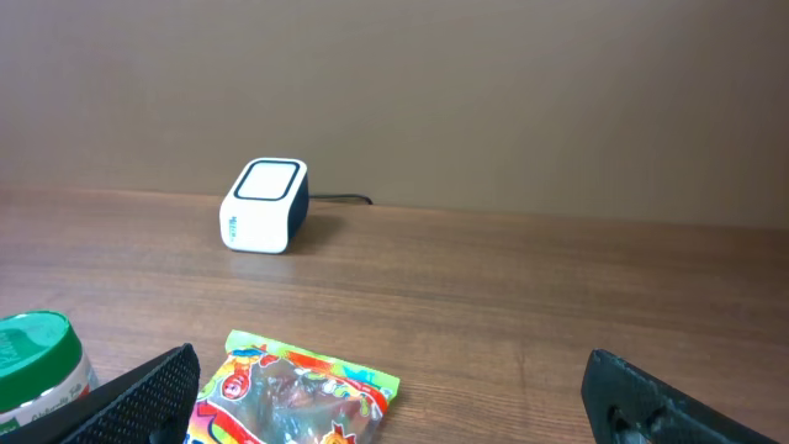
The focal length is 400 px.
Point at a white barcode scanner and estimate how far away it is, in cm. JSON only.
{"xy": [266, 199], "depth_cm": 49.3}
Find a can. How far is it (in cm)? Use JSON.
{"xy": [47, 376], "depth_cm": 23.7}
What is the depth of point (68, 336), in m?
0.250
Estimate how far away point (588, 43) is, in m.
0.500
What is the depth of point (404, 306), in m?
0.410
